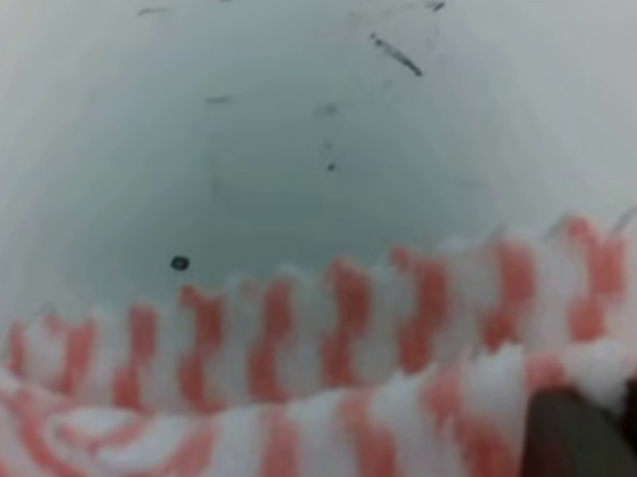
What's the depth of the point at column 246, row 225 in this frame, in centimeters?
19cm

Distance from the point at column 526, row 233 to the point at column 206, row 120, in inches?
3in

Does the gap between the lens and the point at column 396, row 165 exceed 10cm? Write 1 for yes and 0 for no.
1

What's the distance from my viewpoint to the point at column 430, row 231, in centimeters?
18cm

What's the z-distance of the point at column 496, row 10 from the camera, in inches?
7in

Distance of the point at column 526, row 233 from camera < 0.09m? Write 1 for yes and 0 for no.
0

